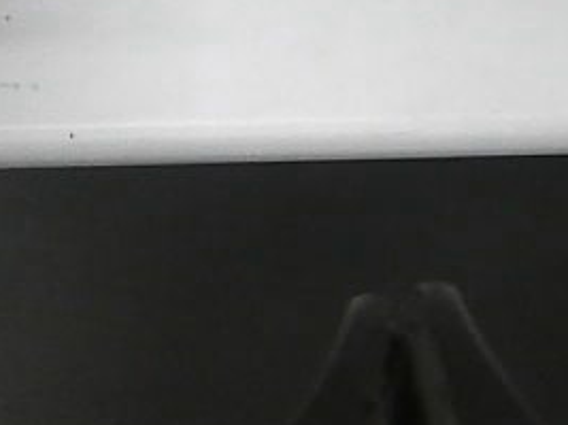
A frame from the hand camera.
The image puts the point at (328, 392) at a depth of 3.6 inches.
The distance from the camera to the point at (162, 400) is 41.7 inches.
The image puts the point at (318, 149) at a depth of 14.4 inches.
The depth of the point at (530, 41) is 14.3 inches.
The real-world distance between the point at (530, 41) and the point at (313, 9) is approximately 3.1 inches.
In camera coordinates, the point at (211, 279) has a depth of 42.1 inches.
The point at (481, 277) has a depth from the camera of 40.8 inches.
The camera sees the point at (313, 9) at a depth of 14.8 inches.
